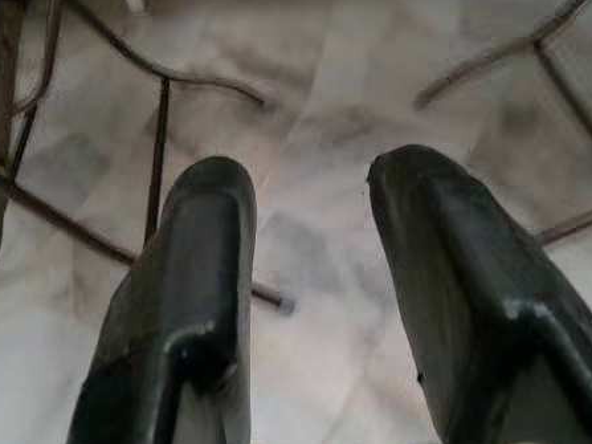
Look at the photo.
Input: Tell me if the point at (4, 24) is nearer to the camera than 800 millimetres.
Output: yes
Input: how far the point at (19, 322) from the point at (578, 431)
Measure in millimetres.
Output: ~984 millimetres
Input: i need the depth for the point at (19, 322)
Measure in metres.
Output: ~0.899 metres
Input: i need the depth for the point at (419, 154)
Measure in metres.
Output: ~0.094 metres
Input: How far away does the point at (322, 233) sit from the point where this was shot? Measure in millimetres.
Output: ~943 millimetres
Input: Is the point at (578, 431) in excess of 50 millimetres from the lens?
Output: yes
